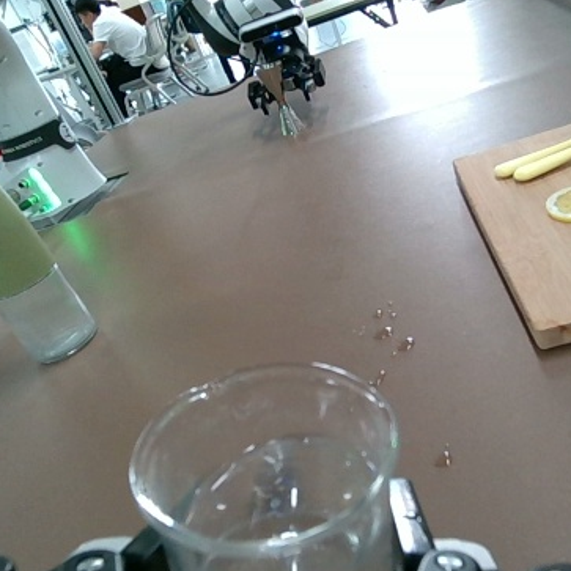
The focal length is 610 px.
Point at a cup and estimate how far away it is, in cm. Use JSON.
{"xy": [261, 475], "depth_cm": 15.9}
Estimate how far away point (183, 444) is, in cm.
14.9
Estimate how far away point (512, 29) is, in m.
1.163
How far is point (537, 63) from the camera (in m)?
0.927
